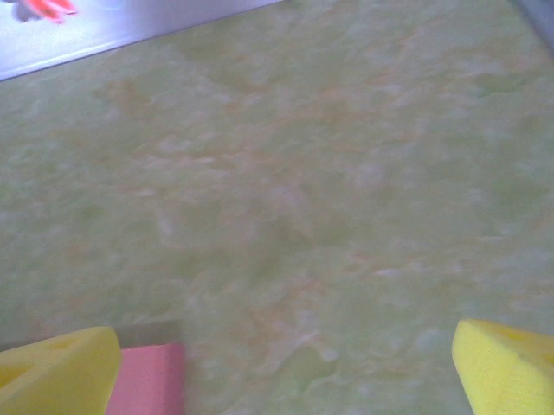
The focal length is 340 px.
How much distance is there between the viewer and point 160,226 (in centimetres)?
32.3

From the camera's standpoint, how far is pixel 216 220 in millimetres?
315

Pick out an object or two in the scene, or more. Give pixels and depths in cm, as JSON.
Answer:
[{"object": "paper box", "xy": [149, 380], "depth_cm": 24.0}]

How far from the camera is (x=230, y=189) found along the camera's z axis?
1.070ft

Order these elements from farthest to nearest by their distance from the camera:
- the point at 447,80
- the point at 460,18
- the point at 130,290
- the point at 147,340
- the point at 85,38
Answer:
1. the point at 85,38
2. the point at 460,18
3. the point at 447,80
4. the point at 130,290
5. the point at 147,340

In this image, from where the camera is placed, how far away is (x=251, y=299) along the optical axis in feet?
0.91

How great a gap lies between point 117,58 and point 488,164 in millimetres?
455

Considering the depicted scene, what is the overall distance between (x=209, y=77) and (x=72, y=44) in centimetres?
20.9

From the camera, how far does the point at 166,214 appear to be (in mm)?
328

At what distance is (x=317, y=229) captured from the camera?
293 mm

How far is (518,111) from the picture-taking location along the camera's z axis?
0.30 m

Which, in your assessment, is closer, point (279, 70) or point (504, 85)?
point (504, 85)

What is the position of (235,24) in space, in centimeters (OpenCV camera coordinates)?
(-5.5, -23.4, 42.7)

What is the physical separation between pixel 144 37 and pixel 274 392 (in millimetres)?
454

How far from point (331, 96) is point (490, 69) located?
0.16m

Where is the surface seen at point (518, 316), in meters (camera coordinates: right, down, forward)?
(0.170, 0.078, 0.238)

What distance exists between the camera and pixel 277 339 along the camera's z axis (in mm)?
262

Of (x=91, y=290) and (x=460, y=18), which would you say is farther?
(x=460, y=18)
